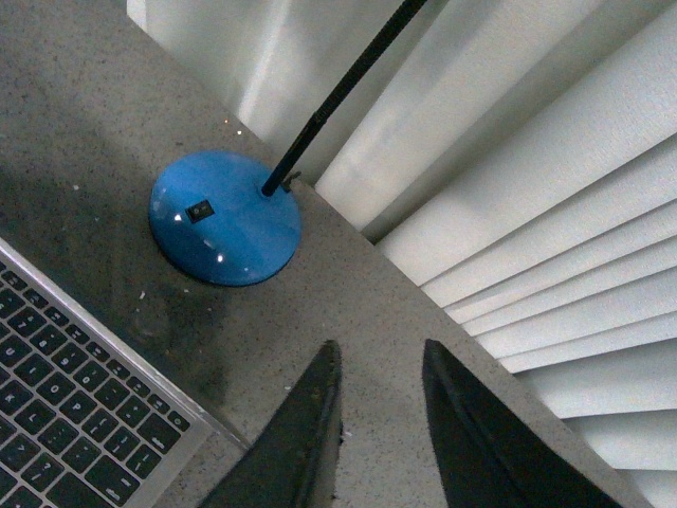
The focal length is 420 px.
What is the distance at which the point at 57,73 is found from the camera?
0.38 m

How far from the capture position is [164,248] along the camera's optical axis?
352mm

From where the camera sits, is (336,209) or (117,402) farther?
(336,209)

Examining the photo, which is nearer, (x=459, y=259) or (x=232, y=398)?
(x=232, y=398)

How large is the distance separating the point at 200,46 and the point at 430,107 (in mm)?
281

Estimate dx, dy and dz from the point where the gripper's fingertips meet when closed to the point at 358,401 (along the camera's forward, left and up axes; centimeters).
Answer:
(28.0, -0.9, -10.6)

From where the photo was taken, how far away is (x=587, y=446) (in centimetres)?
48.6

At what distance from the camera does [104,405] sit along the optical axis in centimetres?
28.5

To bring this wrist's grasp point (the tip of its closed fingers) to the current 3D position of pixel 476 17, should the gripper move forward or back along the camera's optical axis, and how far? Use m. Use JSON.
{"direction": "forward", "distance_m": 0.164}

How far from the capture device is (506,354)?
0.46 metres

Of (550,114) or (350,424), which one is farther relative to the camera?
(350,424)

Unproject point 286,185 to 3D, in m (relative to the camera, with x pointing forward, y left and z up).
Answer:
(0.418, 0.053, 0.073)

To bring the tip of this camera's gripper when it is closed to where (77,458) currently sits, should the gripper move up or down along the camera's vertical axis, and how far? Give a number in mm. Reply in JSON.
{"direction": "down", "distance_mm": 105}

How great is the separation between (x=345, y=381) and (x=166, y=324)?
16.2cm

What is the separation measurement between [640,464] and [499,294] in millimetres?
267

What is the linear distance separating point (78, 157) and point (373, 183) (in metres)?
0.26

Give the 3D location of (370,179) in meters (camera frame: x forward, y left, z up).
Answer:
(0.406, -0.030, 0.077)

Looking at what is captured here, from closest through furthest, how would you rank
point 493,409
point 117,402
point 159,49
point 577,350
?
point 493,409
point 117,402
point 577,350
point 159,49

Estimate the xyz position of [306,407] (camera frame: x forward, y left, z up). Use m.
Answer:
(0.072, 0.006, -0.026)

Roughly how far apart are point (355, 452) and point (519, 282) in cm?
21.0

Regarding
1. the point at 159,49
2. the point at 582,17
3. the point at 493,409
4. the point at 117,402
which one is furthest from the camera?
the point at 159,49

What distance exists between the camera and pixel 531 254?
0.35 metres

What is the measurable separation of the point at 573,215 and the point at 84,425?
37.0cm

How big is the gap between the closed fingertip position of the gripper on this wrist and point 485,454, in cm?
3.8

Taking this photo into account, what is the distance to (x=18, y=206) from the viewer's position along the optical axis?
0.32m

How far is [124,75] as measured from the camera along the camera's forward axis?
1.364 ft

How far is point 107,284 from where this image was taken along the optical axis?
0.33m
